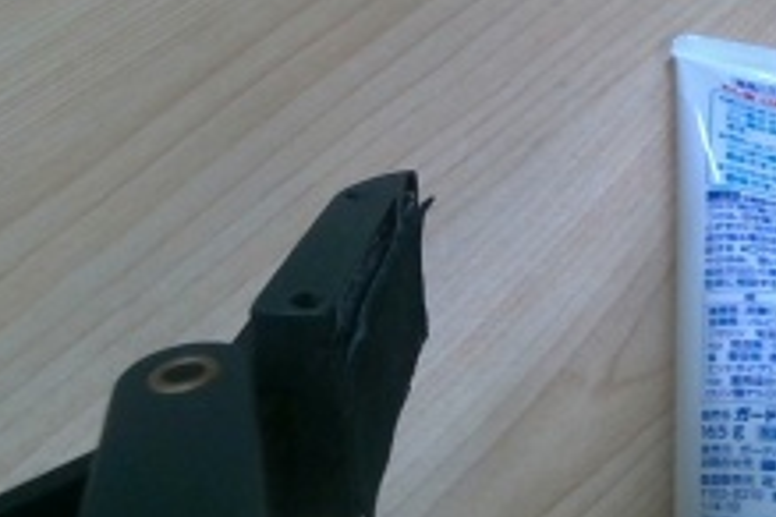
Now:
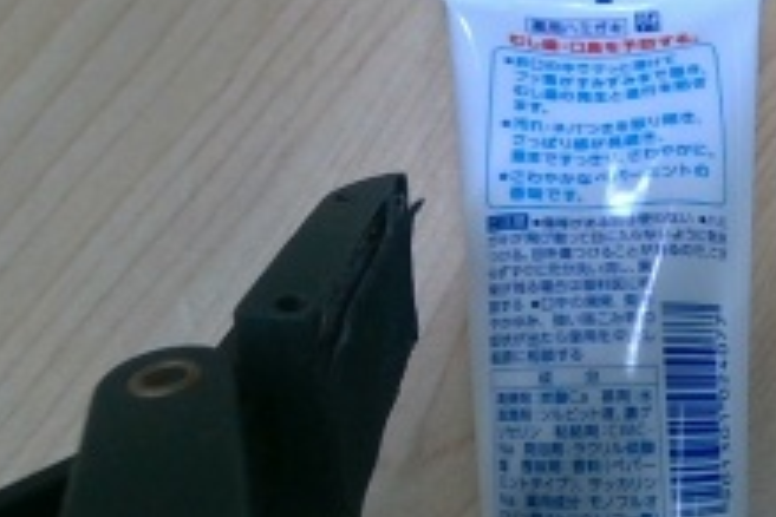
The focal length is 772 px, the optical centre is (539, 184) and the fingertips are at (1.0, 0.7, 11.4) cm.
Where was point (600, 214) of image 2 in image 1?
out of view
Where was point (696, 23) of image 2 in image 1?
out of view
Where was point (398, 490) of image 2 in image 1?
[591, 405]
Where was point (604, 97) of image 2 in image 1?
out of view
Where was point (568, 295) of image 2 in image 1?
[769, 246]
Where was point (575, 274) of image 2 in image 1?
[774, 233]
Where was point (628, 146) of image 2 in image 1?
out of view
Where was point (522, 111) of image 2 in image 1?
[732, 131]
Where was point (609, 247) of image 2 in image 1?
out of view
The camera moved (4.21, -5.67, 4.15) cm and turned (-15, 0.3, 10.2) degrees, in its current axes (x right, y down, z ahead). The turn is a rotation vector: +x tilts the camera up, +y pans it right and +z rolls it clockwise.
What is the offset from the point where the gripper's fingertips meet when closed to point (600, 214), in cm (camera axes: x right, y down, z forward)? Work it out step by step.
In image 1: out of view, so can't triangulate
Estimated depth ≈ 12.8 cm
Right of the camera = (x − centre x) × depth / focal length = (600 − 539) × 12.8 / 772 = 1.0 cm
Down from the camera = (y − centre y) × depth / focal length = (214 − 184) × 12.8 / 772 = 0.5 cm
From the fingertips = (right, down, depth) − fingertips = (1.0, 0.5, 12.8) − (1.0, 0.7, 11.4) = (0.0, -0.2, 1.4) cm
Between the fingers? maybe
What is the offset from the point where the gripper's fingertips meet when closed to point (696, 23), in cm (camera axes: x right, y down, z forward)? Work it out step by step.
In image 1: out of view, so can't triangulate
Estimated depth ≈ 14.4 cm
Right of the camera = (x − centre x) × depth / focal length = (696 − 539) × 14.4 / 772 = 2.9 cm
Down from the camera = (y − centre y) × depth / focal length = (23 − 184) × 14.4 / 772 = -3.0 cm
From the fingertips = (right, down, depth) − fingertips = (2.9, -3.0, 14.4) − (1.0, 0.7, 11.4) = (1.9, -3.7, 3.0) cm
Between the fingers? no
